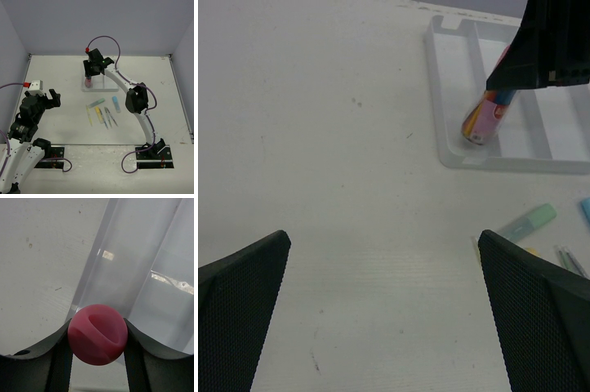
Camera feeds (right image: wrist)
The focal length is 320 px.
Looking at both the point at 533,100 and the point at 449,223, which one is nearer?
the point at 449,223

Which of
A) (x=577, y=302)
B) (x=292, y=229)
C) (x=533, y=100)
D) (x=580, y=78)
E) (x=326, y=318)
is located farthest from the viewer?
(x=533, y=100)

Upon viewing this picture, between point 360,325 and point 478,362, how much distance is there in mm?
141

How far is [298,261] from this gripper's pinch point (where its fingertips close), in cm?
24.4

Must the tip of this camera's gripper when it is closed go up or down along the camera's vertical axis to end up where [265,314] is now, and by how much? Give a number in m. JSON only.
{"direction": "down", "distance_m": 0.022}

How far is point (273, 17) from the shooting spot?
49.3cm

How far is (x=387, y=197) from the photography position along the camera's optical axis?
0.41 m

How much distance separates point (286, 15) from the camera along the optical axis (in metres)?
0.50

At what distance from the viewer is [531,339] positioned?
8.9 cm

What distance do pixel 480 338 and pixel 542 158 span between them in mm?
256

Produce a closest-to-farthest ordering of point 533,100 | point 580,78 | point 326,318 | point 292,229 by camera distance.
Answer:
point 580,78, point 326,318, point 292,229, point 533,100

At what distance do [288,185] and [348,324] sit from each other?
0.18 meters

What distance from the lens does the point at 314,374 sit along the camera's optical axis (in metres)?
0.33

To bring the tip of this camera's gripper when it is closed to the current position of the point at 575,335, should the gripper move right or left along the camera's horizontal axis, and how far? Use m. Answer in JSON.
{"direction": "right", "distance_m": 0.045}

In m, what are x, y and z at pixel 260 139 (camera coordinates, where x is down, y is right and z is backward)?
(-0.072, -0.173, -0.412)

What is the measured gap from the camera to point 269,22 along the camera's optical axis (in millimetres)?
488

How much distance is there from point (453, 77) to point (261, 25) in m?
0.31

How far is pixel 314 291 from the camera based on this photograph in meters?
0.35

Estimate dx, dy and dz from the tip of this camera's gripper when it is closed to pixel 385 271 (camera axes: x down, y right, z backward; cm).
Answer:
(6.4, -0.4, -23.0)

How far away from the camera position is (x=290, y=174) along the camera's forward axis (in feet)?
1.32

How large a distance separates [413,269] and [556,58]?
268mm

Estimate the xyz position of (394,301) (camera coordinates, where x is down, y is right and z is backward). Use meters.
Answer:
(0.122, 0.000, -0.367)

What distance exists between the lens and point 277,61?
463 mm

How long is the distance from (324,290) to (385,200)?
5.23 inches

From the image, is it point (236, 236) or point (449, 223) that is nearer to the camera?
point (236, 236)

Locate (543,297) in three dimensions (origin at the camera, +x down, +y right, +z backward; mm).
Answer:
(26, 39, -82)

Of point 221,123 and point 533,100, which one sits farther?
point 533,100
